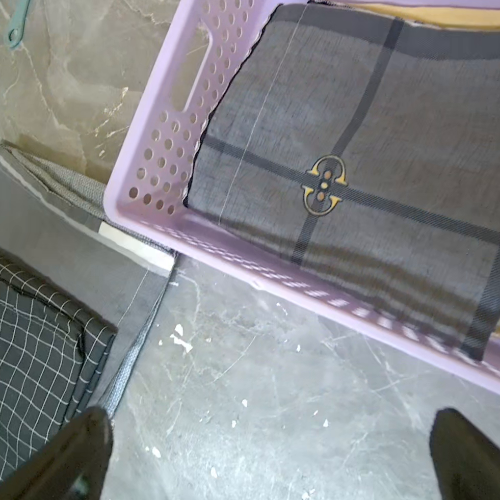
How far forward is the black checked cloth at (17, 388), measured from the fingertips along where the gripper points? 0.162 m
The grey cloth at (384, 135) — depth? 0.239 m
In the gripper frame, how far must I translate up or down so I'm aligned with the grey cloth at (384, 135)? up: 0.036 m
In image terms, is the grey cloth at (384, 135) left of the end effector? (yes/no) no
